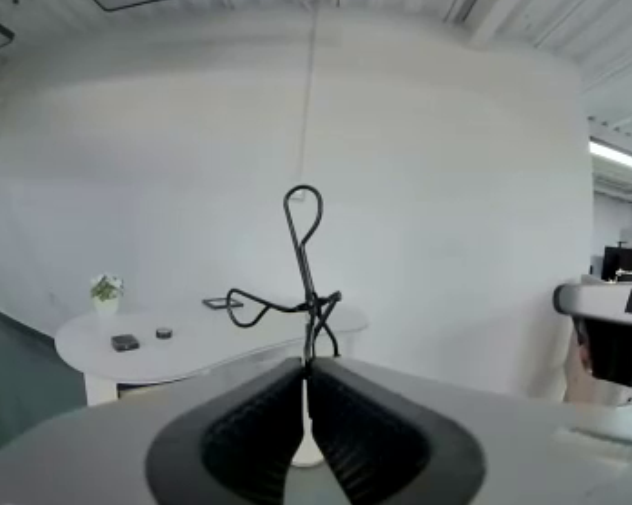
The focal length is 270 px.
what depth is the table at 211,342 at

It's roughly 0.80 metres from the lens.

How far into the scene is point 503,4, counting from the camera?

Around 0.99 metres.

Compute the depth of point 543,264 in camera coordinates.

Maybe 1.47 metres.

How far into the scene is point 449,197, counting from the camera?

Somewhere near 1.46 metres.

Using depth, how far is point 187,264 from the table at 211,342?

It comes to 0.87 metres.

